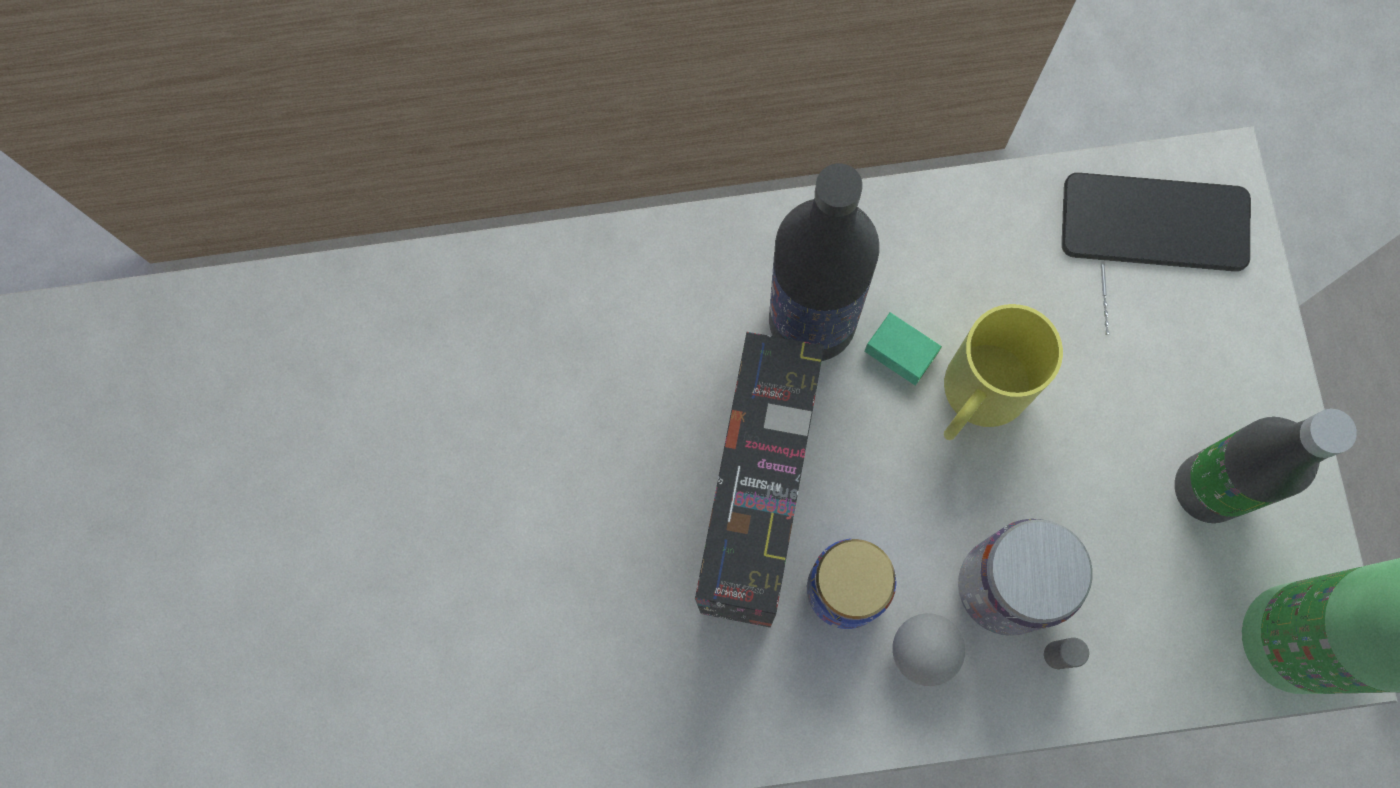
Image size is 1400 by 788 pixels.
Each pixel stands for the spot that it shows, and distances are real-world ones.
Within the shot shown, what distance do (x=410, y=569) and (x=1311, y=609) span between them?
0.696 metres

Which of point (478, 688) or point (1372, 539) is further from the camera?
point (1372, 539)

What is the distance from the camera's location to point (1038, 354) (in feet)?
3.500

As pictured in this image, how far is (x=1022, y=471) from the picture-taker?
1100 millimetres

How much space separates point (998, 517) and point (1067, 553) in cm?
13.8

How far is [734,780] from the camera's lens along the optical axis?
1.049 metres

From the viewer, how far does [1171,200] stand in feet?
3.749

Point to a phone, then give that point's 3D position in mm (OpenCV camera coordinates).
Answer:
(1156, 221), at (395, -149, 1139)

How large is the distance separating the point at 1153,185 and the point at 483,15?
2.503 feet

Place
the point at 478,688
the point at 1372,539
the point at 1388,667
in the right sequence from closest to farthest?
the point at 1388,667 → the point at 478,688 → the point at 1372,539

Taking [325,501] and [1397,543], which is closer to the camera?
[325,501]

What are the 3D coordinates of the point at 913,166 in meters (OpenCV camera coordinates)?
(0.335, -0.357, 2.061)

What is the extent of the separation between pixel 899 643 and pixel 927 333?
27.0cm

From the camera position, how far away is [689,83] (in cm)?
170.9

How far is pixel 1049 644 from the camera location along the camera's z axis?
1058 mm

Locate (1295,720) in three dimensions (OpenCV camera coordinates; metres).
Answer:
(0.839, 0.460, 1.853)

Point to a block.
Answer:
[902, 348]

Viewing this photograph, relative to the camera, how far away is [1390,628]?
0.830m

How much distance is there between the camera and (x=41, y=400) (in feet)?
3.731
